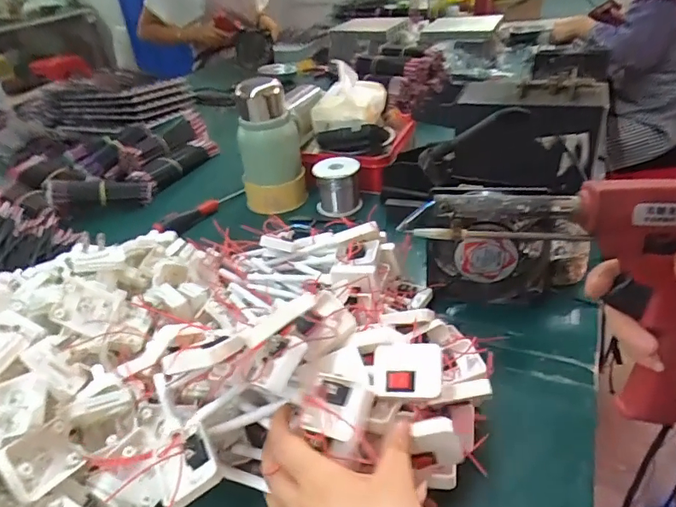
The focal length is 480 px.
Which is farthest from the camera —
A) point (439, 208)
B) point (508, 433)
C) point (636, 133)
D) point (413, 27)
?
point (413, 27)

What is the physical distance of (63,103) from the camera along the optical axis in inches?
43.27

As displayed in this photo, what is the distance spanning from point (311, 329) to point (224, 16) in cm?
158.3

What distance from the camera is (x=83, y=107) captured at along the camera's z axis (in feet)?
3.568

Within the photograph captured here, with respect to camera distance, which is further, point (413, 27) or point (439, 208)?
point (413, 27)

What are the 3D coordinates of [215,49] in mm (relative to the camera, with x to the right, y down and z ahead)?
(-417, -697, 1629)

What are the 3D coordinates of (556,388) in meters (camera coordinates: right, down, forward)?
(0.191, 0.119, 0.419)

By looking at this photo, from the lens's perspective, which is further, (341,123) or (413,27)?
(413,27)

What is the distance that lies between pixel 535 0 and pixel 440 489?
2.201 metres

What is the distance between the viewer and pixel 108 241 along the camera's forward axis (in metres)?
0.785

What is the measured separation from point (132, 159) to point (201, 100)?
0.414 meters

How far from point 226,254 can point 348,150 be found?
0.263 m

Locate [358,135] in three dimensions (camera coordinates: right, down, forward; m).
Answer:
(0.031, -0.176, 0.711)

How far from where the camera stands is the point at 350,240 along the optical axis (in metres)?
0.509

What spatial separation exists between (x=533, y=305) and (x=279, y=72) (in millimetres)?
1082

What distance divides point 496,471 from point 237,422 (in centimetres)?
19.4

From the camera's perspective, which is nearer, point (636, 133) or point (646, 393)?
point (646, 393)

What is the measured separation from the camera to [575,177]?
0.657 meters

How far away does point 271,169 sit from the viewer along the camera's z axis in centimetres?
70.7

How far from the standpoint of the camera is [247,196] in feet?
2.383

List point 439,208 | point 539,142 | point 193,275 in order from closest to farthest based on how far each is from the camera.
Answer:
1. point 439,208
2. point 193,275
3. point 539,142

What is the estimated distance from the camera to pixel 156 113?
108.1cm

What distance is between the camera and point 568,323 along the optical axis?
48.2 centimetres
